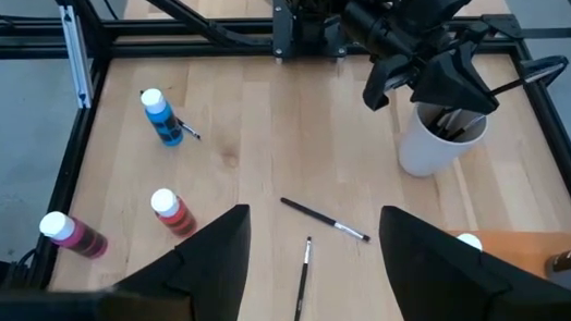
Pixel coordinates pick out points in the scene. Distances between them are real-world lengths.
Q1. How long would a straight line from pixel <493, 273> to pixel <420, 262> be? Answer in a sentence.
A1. Pixel <420, 262> lies at a distance from pixel <493, 273> of about 1.8 centimeters.

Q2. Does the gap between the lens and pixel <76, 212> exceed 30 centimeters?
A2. yes

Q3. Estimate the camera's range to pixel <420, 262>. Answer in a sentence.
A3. From where the picture was taken, pixel <420, 262> is about 8.0 centimeters away.

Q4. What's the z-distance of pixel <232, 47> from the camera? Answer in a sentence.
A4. The estimated depth of pixel <232, 47> from the camera is 60.3 centimeters.

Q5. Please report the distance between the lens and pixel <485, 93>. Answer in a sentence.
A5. The picture puts pixel <485, 93> at a depth of 36.2 centimeters.

